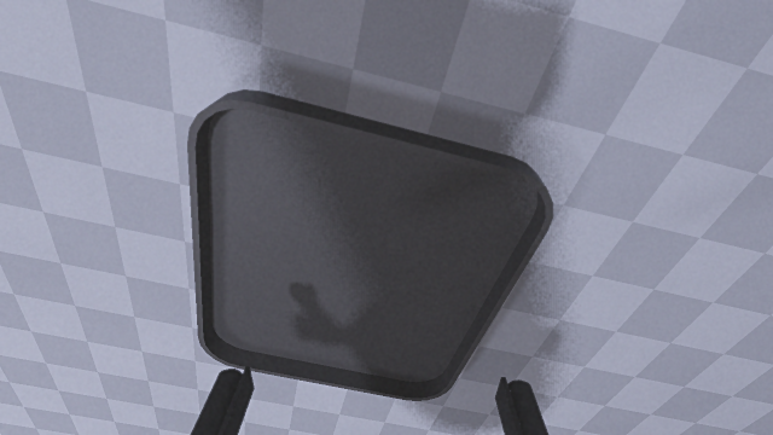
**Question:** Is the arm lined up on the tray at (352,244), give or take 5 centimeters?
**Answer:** Yes.

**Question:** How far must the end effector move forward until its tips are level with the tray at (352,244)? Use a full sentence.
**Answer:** Projected onto the approach axis, the distance from the fingertips to the tray at (352,244) comes to 5.7 centimeters.

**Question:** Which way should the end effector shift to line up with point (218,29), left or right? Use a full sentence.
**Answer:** With the gripper as reference, point (218,29) sits to the left.

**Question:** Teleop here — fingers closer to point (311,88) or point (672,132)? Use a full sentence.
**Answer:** Of point (311,88) and point (672,132), the fingers are closer to point (311,88).

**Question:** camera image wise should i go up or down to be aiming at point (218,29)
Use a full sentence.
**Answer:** To be aimed dead at point (218,29), I should move in my camera view up.

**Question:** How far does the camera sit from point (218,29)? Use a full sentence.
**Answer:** The camera depth at point (218,29) is 12.3 centimeters.

